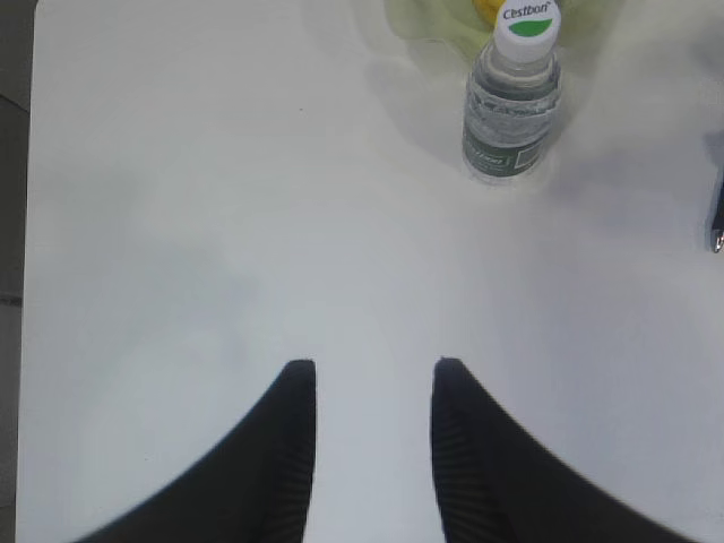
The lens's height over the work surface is 43.1 cm.
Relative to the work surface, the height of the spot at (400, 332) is 0.0 cm.
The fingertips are 30.8 cm off the work surface.
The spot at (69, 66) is 0.0 cm above the work surface.
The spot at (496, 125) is 10.0 cm above the work surface.
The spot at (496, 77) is 13.9 cm above the work surface.
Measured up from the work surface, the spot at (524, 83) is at 13.9 cm.
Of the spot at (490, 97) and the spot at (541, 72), the spot at (541, 72) is higher.
